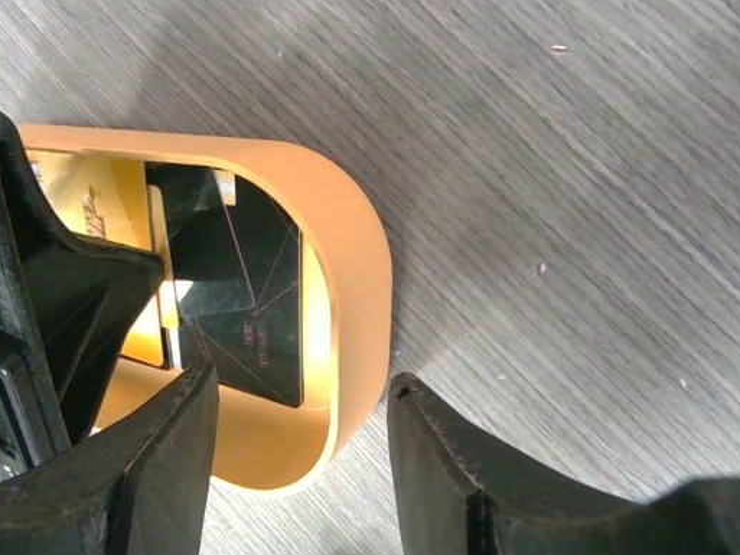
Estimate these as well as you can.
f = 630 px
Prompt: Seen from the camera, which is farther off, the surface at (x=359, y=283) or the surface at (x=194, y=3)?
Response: surface at (x=194, y=3)

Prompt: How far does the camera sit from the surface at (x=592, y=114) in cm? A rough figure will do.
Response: 15

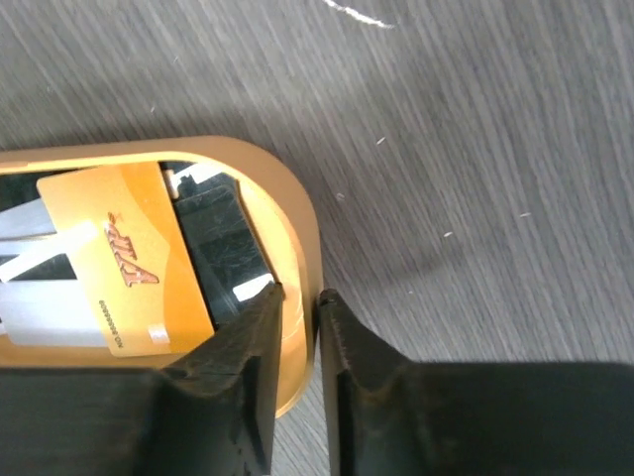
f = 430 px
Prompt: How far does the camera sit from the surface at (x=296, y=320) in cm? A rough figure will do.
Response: 17

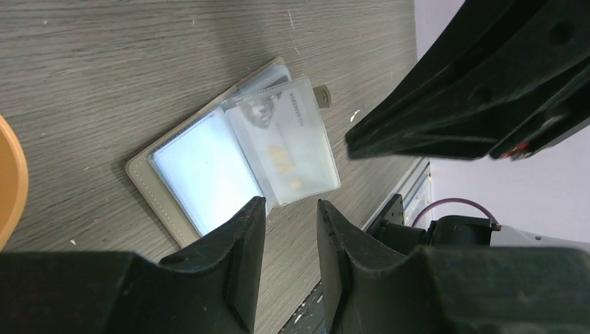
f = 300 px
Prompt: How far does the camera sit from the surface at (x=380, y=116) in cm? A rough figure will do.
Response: 16

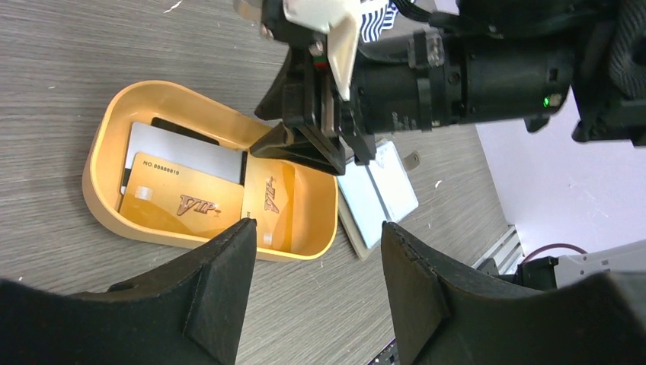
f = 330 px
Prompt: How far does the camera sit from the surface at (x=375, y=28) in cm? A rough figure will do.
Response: 43

